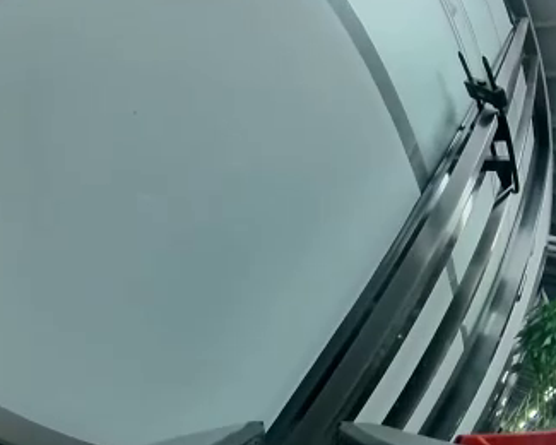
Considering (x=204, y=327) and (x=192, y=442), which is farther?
(x=204, y=327)

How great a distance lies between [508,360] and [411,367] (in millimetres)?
1879

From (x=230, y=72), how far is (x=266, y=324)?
0.903 ft

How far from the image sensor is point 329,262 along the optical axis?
1.121 feet

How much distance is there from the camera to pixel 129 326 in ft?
0.696

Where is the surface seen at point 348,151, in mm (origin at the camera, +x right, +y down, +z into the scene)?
(91, -98, 350)

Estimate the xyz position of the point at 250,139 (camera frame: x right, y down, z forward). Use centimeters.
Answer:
(-2.8, -8.6, 27.5)

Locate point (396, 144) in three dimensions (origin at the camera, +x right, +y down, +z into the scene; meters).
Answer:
(0.187, -0.135, 0.411)

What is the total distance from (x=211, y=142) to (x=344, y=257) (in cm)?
22.5

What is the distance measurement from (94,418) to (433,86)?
2.466ft

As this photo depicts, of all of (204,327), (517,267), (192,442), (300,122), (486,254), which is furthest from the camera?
(517,267)

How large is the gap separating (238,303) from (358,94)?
0.321 m

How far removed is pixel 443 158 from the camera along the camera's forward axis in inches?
19.98

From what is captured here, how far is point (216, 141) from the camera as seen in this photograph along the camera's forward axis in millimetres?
256

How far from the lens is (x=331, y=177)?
33.6cm

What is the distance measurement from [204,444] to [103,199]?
20.6 cm

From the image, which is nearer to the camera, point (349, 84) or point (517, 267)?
point (349, 84)

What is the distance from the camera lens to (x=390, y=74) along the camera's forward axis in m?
0.396

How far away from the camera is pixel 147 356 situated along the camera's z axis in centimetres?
21.9

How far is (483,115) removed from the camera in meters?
0.497

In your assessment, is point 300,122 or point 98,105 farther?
point 300,122

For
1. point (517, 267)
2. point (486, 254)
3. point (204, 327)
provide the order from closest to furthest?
point (204, 327), point (486, 254), point (517, 267)

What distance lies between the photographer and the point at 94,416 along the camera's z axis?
18.4cm
